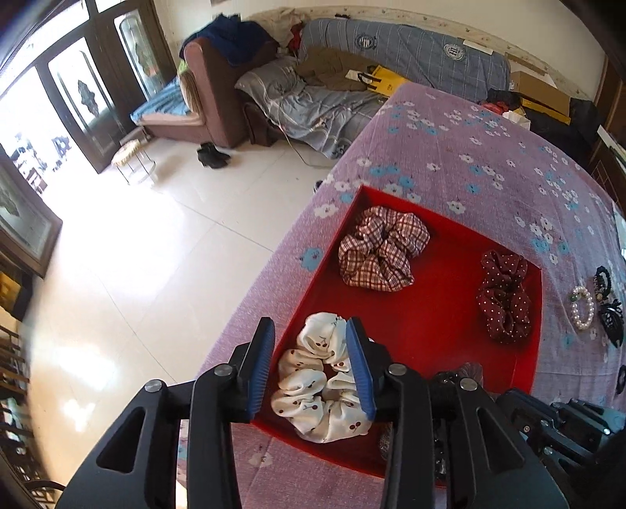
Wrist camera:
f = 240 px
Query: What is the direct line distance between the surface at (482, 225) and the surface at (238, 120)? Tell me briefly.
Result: approx 67 inches
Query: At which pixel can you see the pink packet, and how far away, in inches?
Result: I don't see the pink packet anywhere in the frame.
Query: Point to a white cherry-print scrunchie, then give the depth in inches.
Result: (313, 396), 6 inches
